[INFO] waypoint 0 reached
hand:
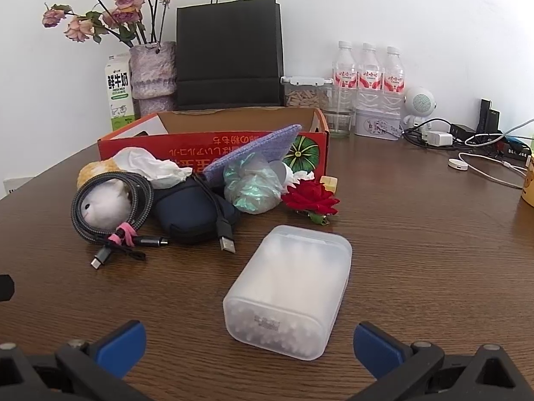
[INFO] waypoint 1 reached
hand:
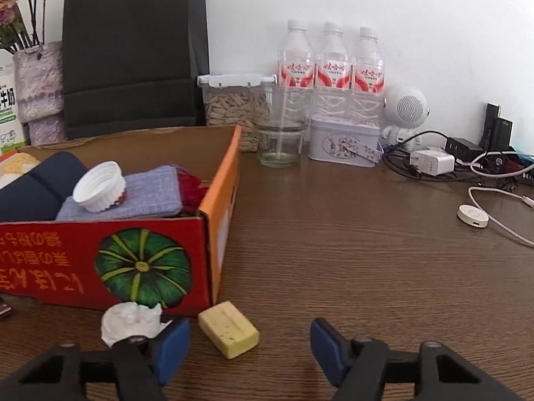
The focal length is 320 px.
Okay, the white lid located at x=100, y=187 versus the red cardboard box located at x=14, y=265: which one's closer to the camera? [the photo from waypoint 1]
red cardboard box

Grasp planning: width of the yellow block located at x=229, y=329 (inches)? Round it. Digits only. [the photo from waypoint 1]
1

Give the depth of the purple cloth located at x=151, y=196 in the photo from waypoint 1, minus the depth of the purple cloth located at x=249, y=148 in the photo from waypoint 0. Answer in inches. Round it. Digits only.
-2

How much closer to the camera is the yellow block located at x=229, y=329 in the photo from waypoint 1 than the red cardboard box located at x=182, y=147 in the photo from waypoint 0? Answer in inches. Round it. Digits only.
9

